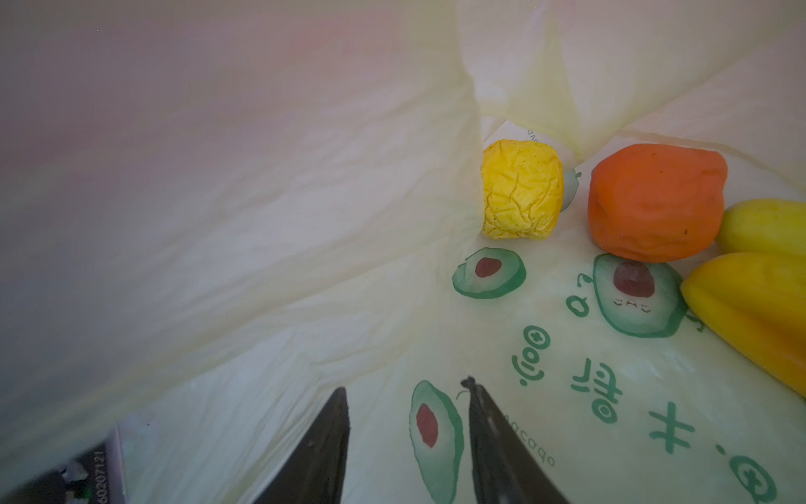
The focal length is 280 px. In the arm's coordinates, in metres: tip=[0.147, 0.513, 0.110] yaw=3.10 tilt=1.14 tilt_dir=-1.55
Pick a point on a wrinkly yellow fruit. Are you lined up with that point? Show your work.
Wrinkly yellow fruit: pixel (521, 189)
Where the gripper would land, going straight down: (427, 435)
Error right in the picture ~ 0.073 m
Error up in the picture ~ 0.119 m
Picture right, in the arm's axes = (cos(yaw), sin(yaw)) = (cos(3.10), sin(3.10)) = (-0.999, 0.042)
Picture up, in the arm's axes = (-sin(yaw), cos(yaw)) = (-0.042, -0.999)
Move = error right * picture right + error up * picture up = 0.073 * (-0.999, 0.042) + 0.119 * (-0.042, -0.999) = (-0.078, -0.116) m
Target = tip + move = (0.147, 0.513) + (-0.078, -0.116) = (0.069, 0.397) m
Length of the move = sqrt((-0.078)**2 + (-0.116)**2) = 0.140 m
Lined up (within 0.02 m)? 0.140 >= 0.02, so no
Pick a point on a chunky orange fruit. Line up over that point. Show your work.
Chunky orange fruit: pixel (654, 200)
Where the gripper would land, going straight down: (427, 435)
Error right in the picture ~ 0.155 m
Error up in the picture ~ 0.109 m
Picture right, in the arm's axes = (cos(yaw), sin(yaw)) = (cos(3.10), sin(3.10)) = (-0.999, 0.042)
Picture up, in the arm's axes = (-sin(yaw), cos(yaw)) = (-0.042, -0.999)
Move = error right * picture right + error up * picture up = 0.155 * (-0.999, 0.042) + 0.109 * (-0.042, -0.999) = (-0.159, -0.102) m
Target = tip + move = (0.147, 0.513) + (-0.159, -0.102) = (-0.012, 0.411) m
Length of the move = sqrt((-0.159)**2 + (-0.102)**2) = 0.189 m
Lined up to begin with (within 0.02 m)? 0.189 >= 0.02, so no
